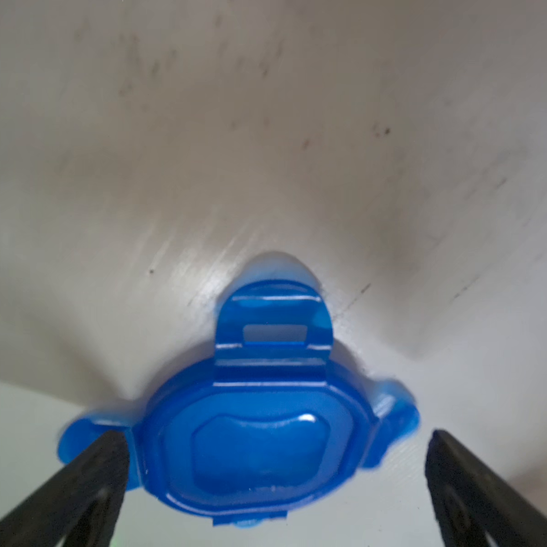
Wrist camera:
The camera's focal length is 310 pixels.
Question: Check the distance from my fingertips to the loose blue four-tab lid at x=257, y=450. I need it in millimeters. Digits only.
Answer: 15

